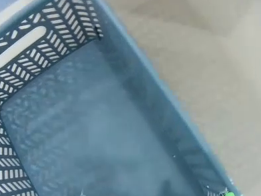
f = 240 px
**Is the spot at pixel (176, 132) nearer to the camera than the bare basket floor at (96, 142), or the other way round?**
the spot at pixel (176, 132)

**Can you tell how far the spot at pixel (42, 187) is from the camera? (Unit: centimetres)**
31.3 cm

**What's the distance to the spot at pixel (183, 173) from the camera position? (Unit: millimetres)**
298 mm

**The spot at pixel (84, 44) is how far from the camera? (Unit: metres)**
0.352 m

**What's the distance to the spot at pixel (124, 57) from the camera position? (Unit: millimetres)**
295 mm

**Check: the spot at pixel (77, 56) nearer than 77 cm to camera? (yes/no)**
yes

